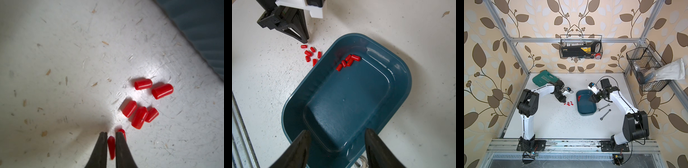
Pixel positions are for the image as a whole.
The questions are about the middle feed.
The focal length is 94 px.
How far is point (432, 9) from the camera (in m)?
0.232
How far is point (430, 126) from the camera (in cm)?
19.1
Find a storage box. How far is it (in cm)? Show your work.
Position in the image: (402, 75)
Endpoints: (306, 75), (379, 133)
Apparent size = sqrt((379 - 306)^2 + (133 - 75)^2) = 93 px
Real size: about 17.6 cm
Distance = focal length * real size / apparent size = 94 * 17.6 / 93 = 17.8 cm
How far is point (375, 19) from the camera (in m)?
0.258
